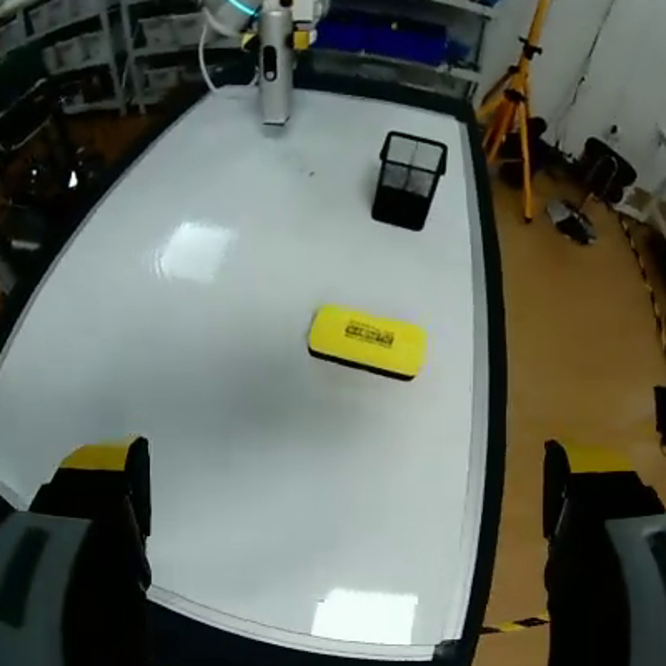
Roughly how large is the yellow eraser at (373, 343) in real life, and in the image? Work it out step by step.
True size ≈ 10.9 cm
Opposite edges: (312, 327), (424, 356)
Size in the image = √((424 − 312)² + (356 − 327)²) = 116 px
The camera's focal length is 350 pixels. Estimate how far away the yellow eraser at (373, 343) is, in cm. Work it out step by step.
Depth = focal length × true size ÷ size in the image = 350 × 10.9 ÷ 116 = 32.9 cm
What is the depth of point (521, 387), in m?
1.178
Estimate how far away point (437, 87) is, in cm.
202.2
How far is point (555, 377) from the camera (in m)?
1.203
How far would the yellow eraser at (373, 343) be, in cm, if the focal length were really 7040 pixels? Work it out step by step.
Depth = focal length × true size ÷ size in the image = 7040 × 10.9 ÷ 116 = 661.5 cm
